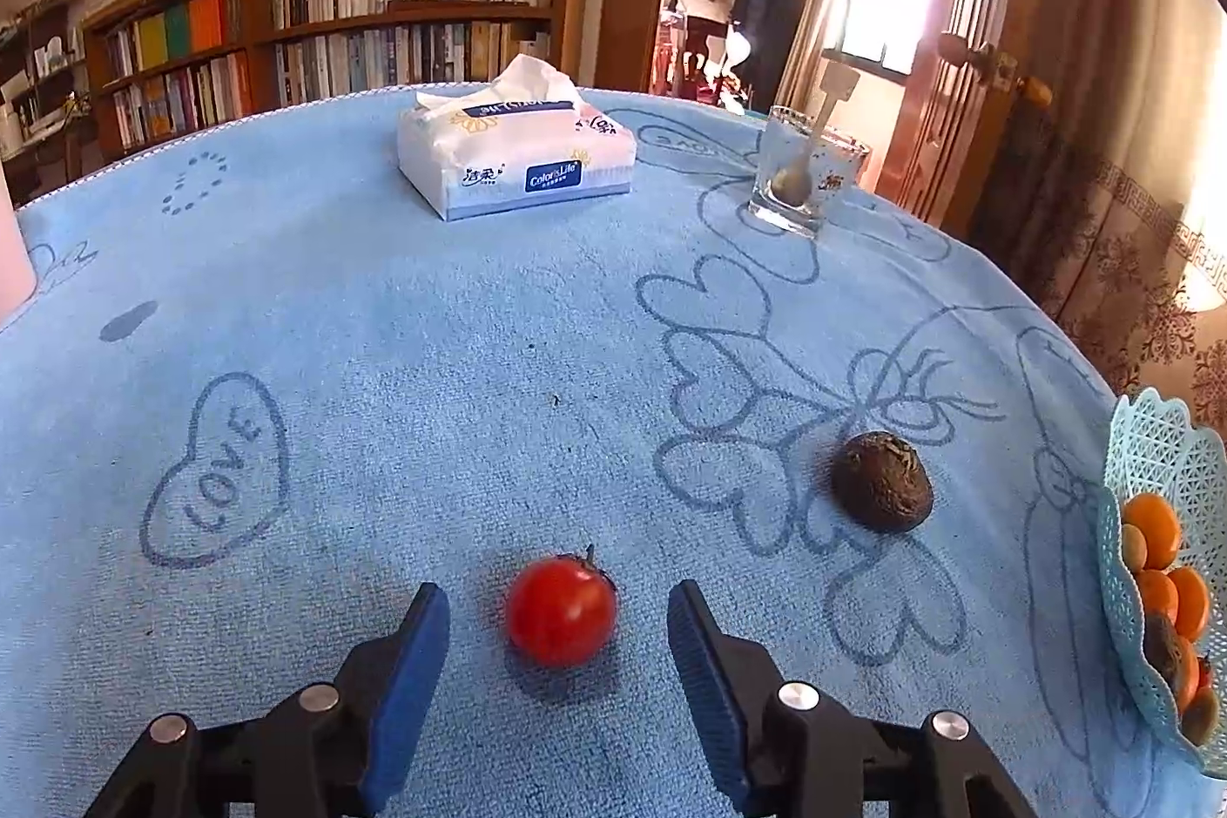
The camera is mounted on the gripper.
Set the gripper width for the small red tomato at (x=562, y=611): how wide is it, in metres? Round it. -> Roughly 0.03 m
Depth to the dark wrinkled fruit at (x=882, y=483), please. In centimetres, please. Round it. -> Roughly 16 cm
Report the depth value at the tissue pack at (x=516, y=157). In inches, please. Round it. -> Roughly 10 in
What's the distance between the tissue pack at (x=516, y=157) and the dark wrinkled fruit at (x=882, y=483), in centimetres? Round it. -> Roughly 23 cm
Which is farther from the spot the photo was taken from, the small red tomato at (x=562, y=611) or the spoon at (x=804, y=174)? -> The spoon
